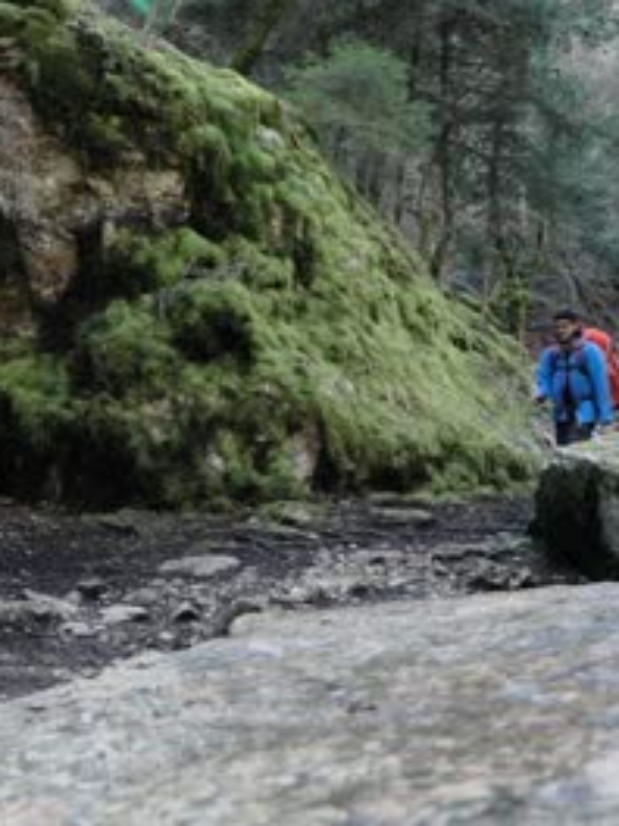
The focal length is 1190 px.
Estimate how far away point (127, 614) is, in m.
5.543
